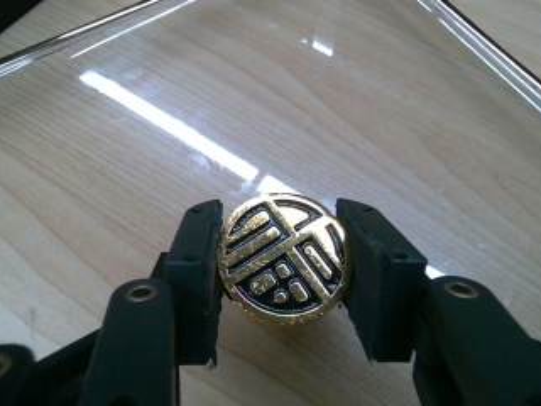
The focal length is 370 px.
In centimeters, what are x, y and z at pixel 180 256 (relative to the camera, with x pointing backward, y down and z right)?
(-7.3, 1.1, -1.8)

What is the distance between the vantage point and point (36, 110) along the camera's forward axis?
0.479 feet

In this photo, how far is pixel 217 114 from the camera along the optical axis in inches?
5.92

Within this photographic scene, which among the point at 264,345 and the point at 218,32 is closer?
the point at 264,345

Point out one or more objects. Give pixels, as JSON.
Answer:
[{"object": "glass", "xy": [144, 170]}]

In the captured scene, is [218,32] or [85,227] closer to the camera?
[85,227]

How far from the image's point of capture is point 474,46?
0.564ft

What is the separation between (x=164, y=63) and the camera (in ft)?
0.52

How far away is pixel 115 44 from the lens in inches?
6.38

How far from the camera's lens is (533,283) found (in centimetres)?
13.1

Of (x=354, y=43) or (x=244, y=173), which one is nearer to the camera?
(x=244, y=173)

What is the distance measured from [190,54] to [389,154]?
0.315 ft

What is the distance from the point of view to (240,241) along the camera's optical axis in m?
0.09

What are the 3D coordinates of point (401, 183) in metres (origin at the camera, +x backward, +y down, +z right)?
(-0.143, -0.007, 0.050)

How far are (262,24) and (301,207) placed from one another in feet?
0.38

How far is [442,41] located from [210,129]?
11.4cm

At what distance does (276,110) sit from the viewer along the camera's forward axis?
153mm

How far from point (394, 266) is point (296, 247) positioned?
2.5cm
